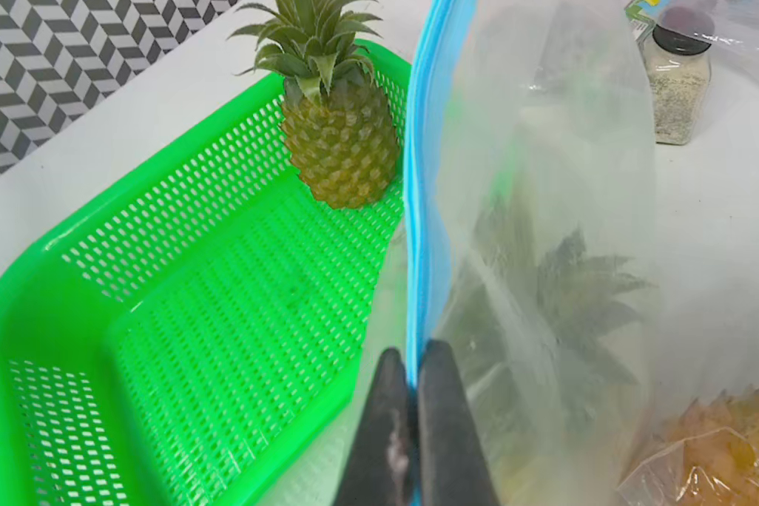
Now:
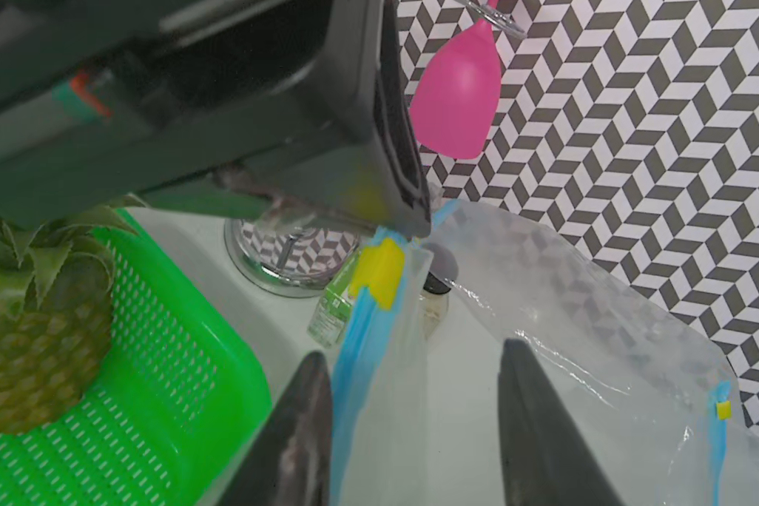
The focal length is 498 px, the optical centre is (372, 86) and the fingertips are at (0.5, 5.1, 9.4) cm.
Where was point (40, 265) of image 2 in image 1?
[321, 67]
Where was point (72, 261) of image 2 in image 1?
[344, 66]
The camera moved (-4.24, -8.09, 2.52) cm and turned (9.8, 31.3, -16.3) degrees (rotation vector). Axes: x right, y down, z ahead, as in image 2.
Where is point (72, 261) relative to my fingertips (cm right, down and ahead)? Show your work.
In image 1: (344, 66)
Lens distortion: small, but non-square pixels can throw off triangulation
Estimated depth ~ 28.9 cm
Right of the camera ~ -17.5 cm
Down from the camera ~ 9.5 cm
From the fingertips = (right, down, depth) - fingertips = (-17.5, 9.5, 28.9) - (0.5, 5.1, 9.4) = (-18.0, 4.4, 19.5) cm
Is that point where the fingertips would close? no
